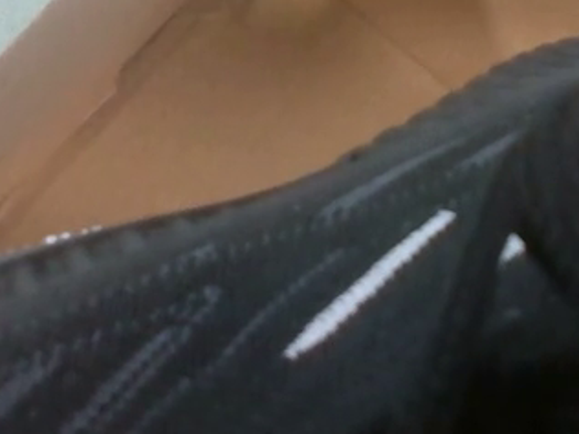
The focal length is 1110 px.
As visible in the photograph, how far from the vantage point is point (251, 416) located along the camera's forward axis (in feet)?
0.347

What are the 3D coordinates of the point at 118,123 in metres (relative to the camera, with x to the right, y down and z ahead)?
(-0.058, -0.032, 0.387)

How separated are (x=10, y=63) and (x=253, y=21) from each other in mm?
160

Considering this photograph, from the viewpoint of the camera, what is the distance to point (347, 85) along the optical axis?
1.357 feet

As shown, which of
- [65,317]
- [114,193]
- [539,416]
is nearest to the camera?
[65,317]

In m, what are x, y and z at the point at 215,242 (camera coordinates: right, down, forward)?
(-0.007, 0.003, 0.113)

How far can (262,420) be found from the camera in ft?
0.348

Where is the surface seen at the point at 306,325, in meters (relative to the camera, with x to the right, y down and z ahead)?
(0.002, 0.011, 0.112)

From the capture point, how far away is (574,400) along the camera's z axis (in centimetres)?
12.7

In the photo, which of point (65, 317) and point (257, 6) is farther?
point (257, 6)

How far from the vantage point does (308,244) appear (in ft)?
0.381

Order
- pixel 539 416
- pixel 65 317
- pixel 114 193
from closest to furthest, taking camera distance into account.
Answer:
pixel 65 317 → pixel 539 416 → pixel 114 193

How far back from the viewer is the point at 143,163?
15.27 inches

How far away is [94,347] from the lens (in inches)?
4.05

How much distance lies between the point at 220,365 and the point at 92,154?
0.285m

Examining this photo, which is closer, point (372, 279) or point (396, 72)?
point (372, 279)

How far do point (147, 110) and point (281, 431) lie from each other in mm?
295

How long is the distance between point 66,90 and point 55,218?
0.095m

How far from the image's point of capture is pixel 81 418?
0.328ft

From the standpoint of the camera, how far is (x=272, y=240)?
0.378ft

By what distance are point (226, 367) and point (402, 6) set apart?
313mm
